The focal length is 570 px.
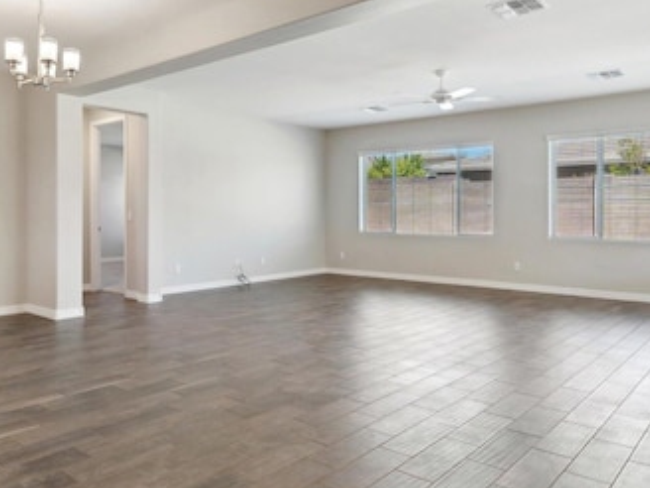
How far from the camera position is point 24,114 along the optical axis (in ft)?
20.5

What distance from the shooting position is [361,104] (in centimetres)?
812

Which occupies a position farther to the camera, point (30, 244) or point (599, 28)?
point (30, 244)

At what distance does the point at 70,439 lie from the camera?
117 inches

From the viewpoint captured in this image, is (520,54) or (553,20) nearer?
(553,20)

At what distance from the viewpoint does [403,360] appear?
15.7ft

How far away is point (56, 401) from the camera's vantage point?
3510mm

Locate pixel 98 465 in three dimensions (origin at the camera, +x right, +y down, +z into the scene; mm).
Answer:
(-1090, 1045, 2691)

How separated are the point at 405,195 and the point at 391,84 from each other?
3.36 metres

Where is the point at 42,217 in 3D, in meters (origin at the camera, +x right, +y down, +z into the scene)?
(-3.22, -0.31, 6.13)

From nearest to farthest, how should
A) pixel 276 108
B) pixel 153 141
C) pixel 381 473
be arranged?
1. pixel 381 473
2. pixel 153 141
3. pixel 276 108

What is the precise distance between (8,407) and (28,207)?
3.63 meters

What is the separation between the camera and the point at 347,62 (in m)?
5.80

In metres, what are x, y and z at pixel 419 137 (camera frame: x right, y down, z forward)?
(1.52, -1.79, 9.56)

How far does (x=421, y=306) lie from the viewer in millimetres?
7320

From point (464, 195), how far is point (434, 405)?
6.05m

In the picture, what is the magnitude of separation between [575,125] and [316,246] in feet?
15.5

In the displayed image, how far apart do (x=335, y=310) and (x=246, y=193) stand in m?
3.14

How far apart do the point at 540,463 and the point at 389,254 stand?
7231 mm

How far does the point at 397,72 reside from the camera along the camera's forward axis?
6.25 m

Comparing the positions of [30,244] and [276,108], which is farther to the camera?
[276,108]

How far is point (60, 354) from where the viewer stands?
4625 mm

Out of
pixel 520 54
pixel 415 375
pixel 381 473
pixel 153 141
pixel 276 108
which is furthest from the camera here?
pixel 276 108
